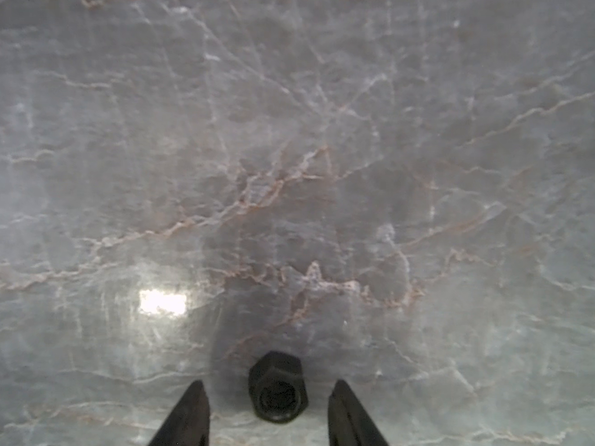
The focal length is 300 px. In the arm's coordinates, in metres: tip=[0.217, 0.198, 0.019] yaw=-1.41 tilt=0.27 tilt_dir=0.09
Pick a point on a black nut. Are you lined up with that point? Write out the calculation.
Black nut: pixel (277, 388)
Spot straight below the gripper: (265, 403)
Gap right in the picture: about 0.004 m
Gap up in the picture: about 0.002 m
Picture right, in the arm's axes = (cos(yaw), sin(yaw)) = (cos(-1.41), sin(-1.41)) = (0.160, -0.987)
Picture up, in the arm's axes = (-sin(yaw), cos(yaw)) = (0.987, 0.160)
Move = gap right * picture right + gap up * picture up = 0.004 * (0.160, -0.987) + 0.002 * (0.987, 0.160) = (0.003, -0.004) m
Target = tip + move = (0.217, 0.198) + (0.003, -0.004) = (0.220, 0.194) m
Length of the move = sqrt(0.003^2 + (-0.004)^2) = 0.005 m
Lined up (within 0.02 m)? 0.005 < 0.02, so yes
